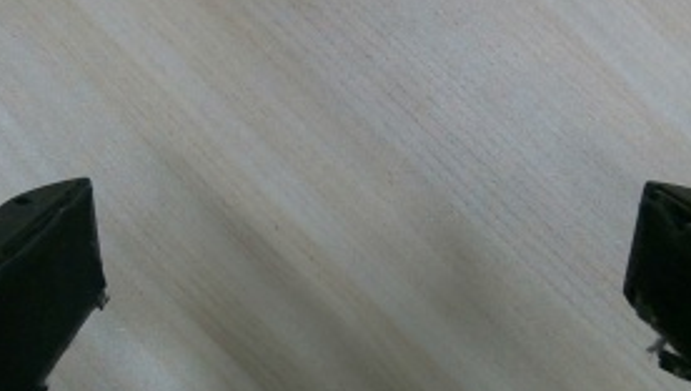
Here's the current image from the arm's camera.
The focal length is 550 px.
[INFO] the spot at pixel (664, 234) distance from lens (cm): 8.1
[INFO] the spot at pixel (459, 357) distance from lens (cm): 12.7
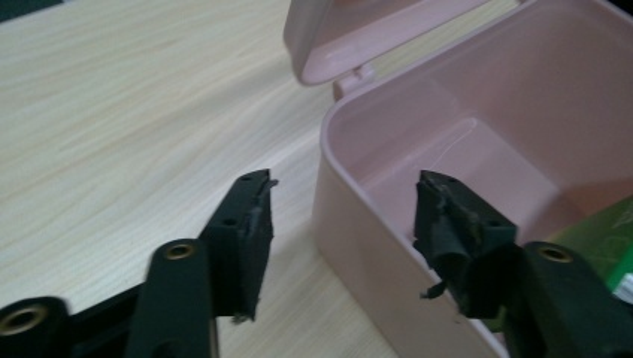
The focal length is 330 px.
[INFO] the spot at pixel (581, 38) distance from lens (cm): 21.5
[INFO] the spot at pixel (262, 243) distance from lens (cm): 8.9
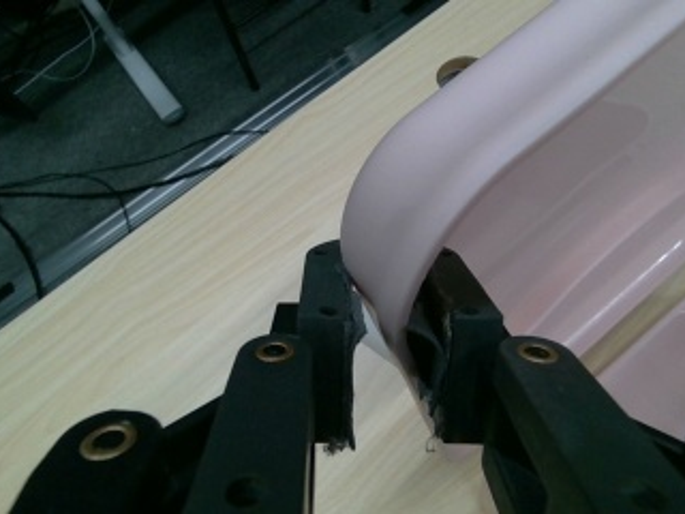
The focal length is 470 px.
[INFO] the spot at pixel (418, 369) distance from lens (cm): 8.9
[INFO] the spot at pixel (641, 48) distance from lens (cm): 7.7
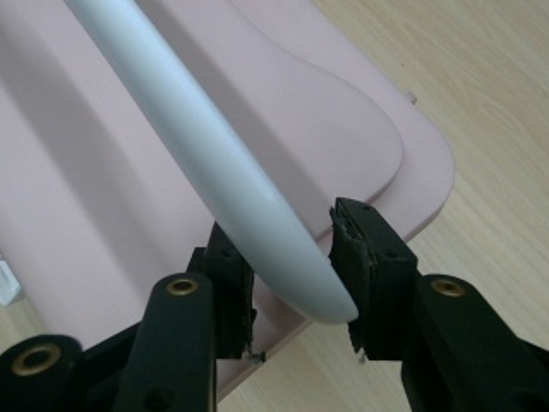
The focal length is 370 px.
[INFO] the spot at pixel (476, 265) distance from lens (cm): 27.9
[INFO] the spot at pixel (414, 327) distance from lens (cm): 7.1
